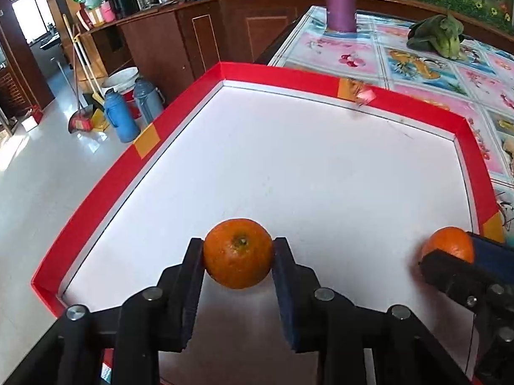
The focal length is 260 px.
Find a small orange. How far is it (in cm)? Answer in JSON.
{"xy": [238, 246], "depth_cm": 10.2}
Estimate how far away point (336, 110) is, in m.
0.220
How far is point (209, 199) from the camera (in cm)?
16.8
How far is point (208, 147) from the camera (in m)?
0.202
